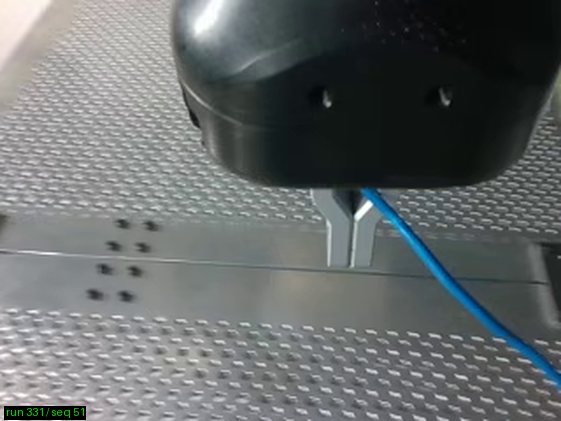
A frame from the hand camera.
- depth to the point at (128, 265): 55.0 centimeters
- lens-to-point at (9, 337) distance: 49.8 centimeters
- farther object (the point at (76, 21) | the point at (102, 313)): the point at (76, 21)
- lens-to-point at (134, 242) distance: 57.0 centimeters
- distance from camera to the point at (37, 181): 63.3 centimeters
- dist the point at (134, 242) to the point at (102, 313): 8.6 centimeters
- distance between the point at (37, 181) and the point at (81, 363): 25.1 centimeters
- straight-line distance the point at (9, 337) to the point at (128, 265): 12.1 centimeters
